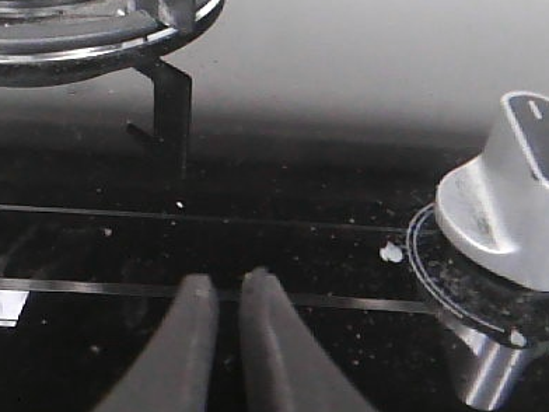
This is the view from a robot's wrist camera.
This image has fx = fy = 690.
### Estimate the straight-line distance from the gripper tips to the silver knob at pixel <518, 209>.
0.085m.

